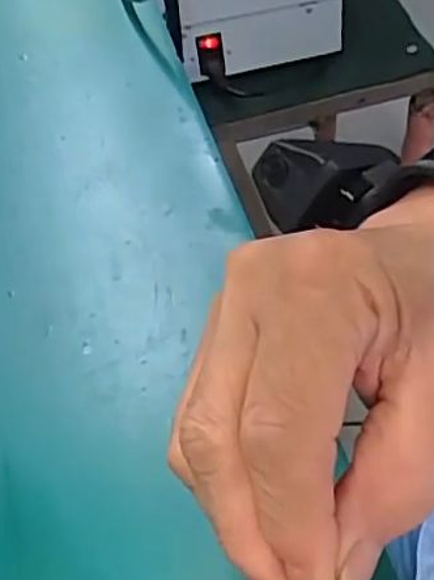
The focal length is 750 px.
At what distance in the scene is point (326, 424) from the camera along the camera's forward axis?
166 millimetres

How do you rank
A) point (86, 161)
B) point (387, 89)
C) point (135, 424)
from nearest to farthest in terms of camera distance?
point (135, 424), point (86, 161), point (387, 89)

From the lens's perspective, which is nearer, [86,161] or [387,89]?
[86,161]

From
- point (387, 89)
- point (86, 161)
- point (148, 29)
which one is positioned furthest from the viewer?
point (387, 89)

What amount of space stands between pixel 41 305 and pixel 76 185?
78 millimetres

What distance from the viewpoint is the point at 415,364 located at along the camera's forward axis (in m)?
0.184

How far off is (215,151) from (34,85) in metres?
0.130

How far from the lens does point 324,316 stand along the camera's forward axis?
0.170m

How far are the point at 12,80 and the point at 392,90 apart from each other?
52.1cm

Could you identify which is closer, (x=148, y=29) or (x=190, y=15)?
(x=148, y=29)

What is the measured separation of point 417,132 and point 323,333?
78.7cm

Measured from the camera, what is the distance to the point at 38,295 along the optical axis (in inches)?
13.91

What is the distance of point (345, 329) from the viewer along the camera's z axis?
6.78 inches

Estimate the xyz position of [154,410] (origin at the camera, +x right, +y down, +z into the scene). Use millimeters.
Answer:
(-25, 50, 314)

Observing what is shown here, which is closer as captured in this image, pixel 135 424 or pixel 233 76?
pixel 135 424

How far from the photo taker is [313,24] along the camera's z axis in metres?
0.835

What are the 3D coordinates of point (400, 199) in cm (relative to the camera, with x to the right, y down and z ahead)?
(6.5, -3.2, 26.2)

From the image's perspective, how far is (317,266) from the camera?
17.6 cm

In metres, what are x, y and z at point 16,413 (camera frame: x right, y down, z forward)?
(-0.083, 0.052, 0.320)

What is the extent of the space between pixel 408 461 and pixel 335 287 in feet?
0.149

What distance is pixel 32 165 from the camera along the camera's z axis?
40.8 centimetres

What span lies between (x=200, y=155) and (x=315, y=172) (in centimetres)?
14.0

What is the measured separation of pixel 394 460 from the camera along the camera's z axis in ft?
0.573
